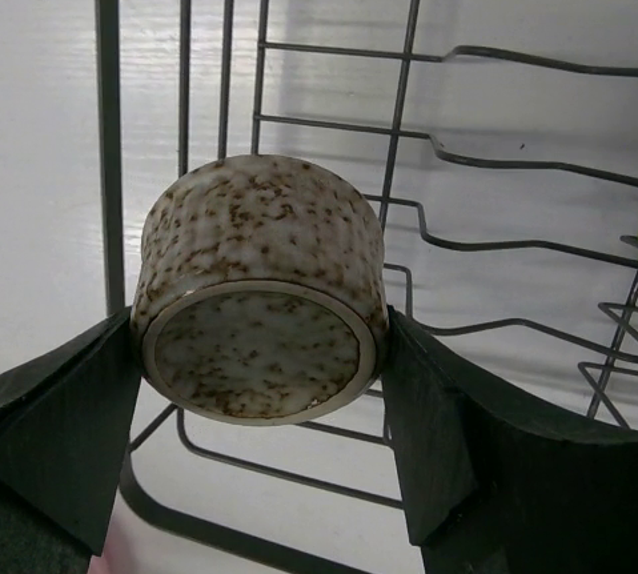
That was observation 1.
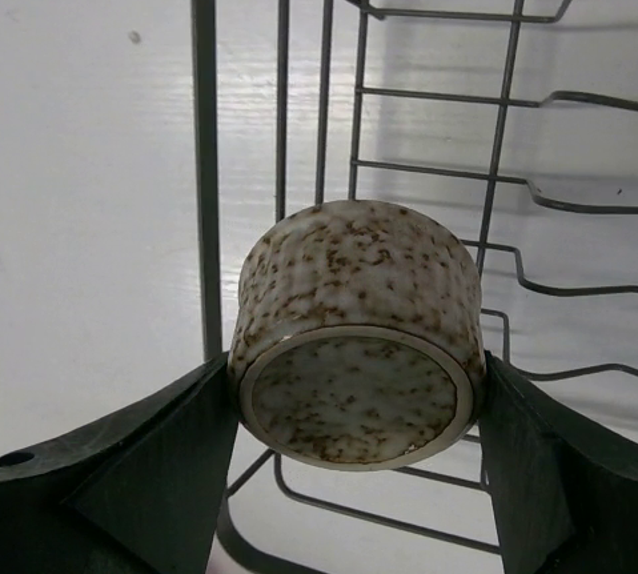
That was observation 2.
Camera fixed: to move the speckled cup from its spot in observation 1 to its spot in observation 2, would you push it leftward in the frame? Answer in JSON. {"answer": "no"}
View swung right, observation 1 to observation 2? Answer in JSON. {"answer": "no"}
